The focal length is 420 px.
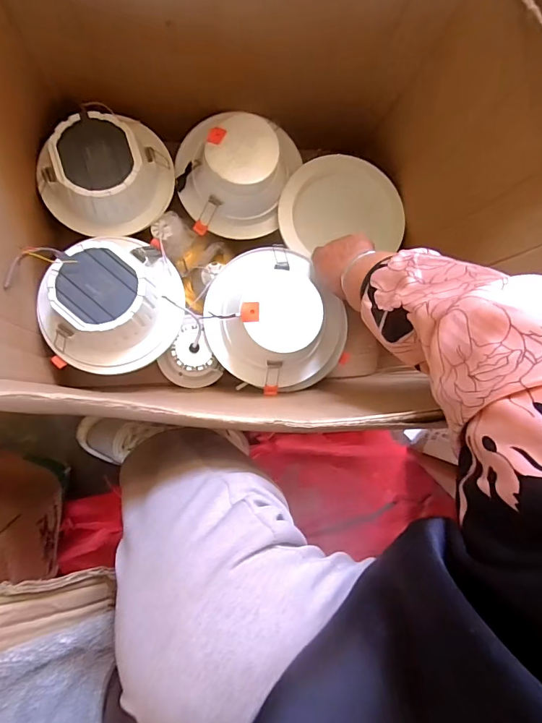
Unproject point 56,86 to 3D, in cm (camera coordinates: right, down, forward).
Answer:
(-27.7, -35.5, 54.6)

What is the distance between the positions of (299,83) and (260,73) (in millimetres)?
60

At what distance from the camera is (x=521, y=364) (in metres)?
0.220

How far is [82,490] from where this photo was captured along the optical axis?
0.620m

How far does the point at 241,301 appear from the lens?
53.0 cm

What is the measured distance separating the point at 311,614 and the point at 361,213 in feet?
1.827

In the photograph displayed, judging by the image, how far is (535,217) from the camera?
401 mm

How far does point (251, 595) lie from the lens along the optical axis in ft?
0.691

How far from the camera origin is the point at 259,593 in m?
0.212

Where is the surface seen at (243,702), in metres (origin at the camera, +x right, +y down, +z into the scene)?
(-0.012, 0.152, 0.189)

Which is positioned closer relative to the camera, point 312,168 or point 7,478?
point 7,478

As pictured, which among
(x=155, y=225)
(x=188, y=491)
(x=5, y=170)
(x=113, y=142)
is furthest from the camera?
(x=155, y=225)

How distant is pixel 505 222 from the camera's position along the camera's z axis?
446mm

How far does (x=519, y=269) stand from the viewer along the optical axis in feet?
1.344

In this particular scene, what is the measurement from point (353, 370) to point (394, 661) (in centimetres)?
52.6

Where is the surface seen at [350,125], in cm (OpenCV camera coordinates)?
(12.6, -37.2, 66.7)

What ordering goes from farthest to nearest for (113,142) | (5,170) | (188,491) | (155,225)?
1. (155,225)
2. (113,142)
3. (5,170)
4. (188,491)

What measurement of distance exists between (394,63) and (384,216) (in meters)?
0.189

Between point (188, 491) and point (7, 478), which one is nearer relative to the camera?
point (188, 491)

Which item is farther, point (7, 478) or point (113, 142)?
point (113, 142)

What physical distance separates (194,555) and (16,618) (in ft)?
0.562

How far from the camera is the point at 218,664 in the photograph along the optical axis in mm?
191

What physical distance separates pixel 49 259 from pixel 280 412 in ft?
1.098
